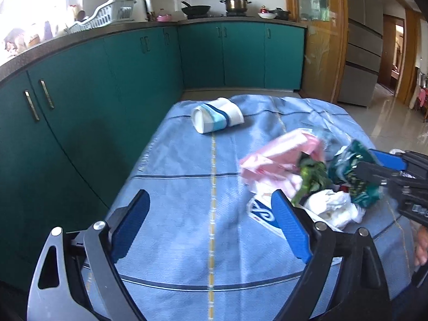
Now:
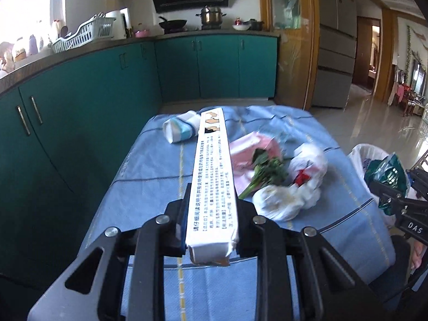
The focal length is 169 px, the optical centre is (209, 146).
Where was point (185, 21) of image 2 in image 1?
[209, 7]
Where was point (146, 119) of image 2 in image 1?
[169, 105]
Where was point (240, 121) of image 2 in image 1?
[277, 113]
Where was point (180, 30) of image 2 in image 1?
[204, 15]
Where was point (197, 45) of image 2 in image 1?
[222, 31]
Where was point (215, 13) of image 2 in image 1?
[240, 0]
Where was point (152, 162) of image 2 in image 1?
[178, 155]
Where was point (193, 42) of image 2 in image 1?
[217, 28]
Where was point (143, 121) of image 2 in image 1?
[165, 108]
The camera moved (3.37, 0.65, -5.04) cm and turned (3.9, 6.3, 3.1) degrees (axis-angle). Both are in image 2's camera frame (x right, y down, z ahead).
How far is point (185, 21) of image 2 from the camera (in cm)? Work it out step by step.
Match in image 1: (209, 7)
Lens distortion: too large to triangulate
Depth by eye ≈ 147.8 cm
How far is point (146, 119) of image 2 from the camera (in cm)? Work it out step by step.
Match in image 1: (169, 105)
Lens distortion: too large to triangulate
Depth by eye ≈ 129.4 cm
